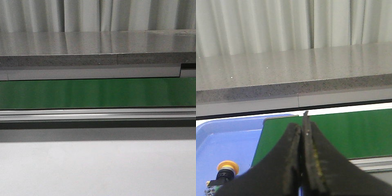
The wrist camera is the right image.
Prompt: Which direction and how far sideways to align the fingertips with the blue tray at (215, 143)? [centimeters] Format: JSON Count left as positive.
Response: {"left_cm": 20.5}

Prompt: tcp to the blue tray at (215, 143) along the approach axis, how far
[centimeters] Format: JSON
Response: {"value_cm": 32.3}

